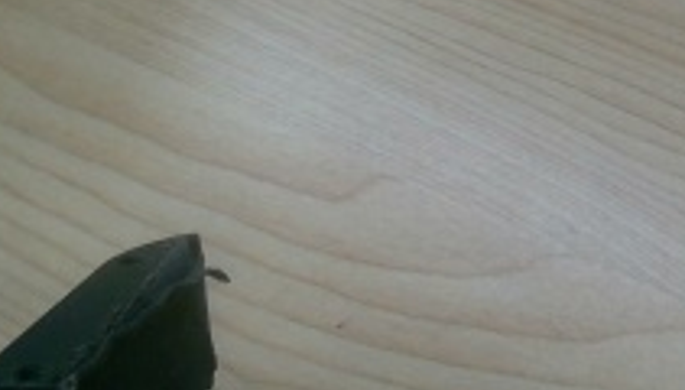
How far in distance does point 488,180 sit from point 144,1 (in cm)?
11.1

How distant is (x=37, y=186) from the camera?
20.6 centimetres

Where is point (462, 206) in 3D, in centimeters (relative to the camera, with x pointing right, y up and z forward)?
(3.4, -0.3, 19.6)

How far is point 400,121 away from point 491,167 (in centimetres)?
2.9

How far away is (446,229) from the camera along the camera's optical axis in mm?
195

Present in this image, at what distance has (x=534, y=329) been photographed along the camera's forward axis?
18.8 centimetres

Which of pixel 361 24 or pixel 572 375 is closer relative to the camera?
pixel 572 375

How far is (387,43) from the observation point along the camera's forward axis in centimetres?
20.6

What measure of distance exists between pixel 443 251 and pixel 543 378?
0.146ft

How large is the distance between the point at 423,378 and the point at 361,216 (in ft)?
0.157

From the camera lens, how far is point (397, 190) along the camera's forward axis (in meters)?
0.198

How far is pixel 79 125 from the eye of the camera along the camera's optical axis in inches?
8.20

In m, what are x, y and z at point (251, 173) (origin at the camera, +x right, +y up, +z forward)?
(-0.024, 0.006, 0.202)

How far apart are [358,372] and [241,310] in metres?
0.036

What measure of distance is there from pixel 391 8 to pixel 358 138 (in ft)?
0.130

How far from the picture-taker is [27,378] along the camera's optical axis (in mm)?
66

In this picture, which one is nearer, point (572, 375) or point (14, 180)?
point (572, 375)

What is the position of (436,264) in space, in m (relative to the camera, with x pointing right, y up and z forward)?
(0.027, -0.019, 0.194)

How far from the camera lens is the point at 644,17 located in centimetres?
20.1

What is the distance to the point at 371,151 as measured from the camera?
201 mm
